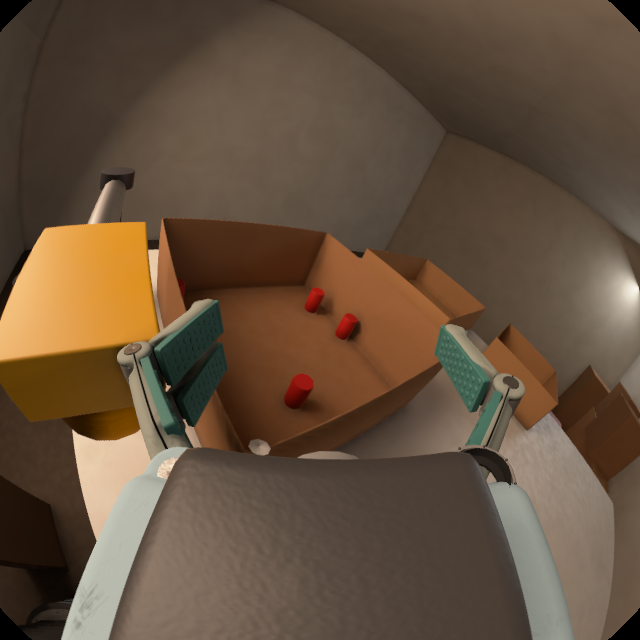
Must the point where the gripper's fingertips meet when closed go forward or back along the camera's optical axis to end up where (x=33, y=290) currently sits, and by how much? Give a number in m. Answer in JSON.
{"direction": "back", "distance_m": 0.059}

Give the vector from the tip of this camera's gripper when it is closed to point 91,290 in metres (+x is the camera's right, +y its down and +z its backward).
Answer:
(-0.120, -0.025, 0.038)

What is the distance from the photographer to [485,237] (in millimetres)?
3093

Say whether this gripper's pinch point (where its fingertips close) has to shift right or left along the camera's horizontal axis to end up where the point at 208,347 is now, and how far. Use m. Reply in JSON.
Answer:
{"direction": "left", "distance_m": 0.058}

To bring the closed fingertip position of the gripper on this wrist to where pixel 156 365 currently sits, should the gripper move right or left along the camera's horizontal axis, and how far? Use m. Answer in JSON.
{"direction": "left", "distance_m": 0.068}

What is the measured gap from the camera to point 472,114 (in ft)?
6.58

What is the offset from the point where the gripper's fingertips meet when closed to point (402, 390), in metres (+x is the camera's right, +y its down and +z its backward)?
(0.135, 0.110, -0.282)

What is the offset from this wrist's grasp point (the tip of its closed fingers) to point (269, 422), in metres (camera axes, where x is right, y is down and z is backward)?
(-0.103, 0.190, -0.340)

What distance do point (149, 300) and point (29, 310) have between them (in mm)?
68

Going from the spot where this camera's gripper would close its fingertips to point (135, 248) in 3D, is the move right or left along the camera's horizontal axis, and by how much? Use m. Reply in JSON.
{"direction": "left", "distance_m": 0.124}

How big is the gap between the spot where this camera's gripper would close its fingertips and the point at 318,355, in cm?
55.5

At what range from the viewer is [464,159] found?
10.018 feet

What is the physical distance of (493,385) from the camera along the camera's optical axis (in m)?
0.08

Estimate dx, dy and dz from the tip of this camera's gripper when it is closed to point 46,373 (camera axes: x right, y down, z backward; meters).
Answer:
(-0.120, 0.013, 0.068)

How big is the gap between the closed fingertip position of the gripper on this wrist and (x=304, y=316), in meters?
0.66

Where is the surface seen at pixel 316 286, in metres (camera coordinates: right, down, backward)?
(-0.012, -0.116, -0.895)

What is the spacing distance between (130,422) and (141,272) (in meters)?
0.10

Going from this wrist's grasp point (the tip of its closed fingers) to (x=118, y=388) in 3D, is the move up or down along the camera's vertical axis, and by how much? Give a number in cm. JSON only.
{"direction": "down", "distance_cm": 2.3}

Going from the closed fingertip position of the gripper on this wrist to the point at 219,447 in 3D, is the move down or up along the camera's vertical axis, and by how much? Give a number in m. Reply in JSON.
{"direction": "down", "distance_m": 0.144}

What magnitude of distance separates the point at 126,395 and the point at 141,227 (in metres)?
0.12
